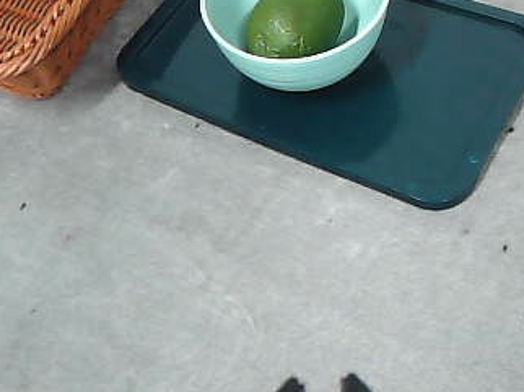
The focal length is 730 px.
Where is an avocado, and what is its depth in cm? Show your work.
Location: (296, 20)
Opposite edges: (249, 15), (344, 15)
Size in the image = 344 - 249 = 95 px
Physical size: about 6.1 cm
Depth = focal length * physical size / size in the image = 730 * 6.1 / 95 = 46.9 cm
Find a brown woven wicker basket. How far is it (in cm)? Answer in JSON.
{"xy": [4, 28], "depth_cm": 54.6}
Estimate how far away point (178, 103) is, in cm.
49.6
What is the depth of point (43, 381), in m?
0.407
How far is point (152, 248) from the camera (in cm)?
44.4
